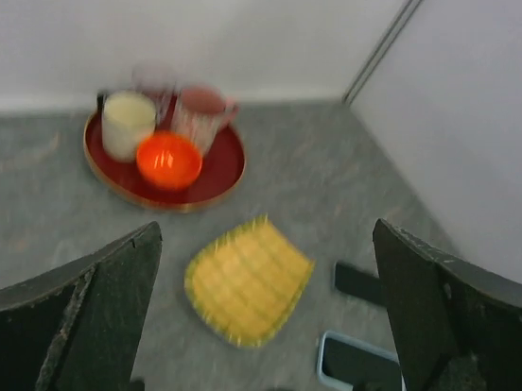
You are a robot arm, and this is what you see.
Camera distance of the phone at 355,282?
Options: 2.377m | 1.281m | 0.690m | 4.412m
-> 0.690m
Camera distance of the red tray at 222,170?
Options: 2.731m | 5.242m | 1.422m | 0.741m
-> 0.741m
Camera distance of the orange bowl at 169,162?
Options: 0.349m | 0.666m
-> 0.666m
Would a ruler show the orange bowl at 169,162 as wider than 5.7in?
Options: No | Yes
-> No
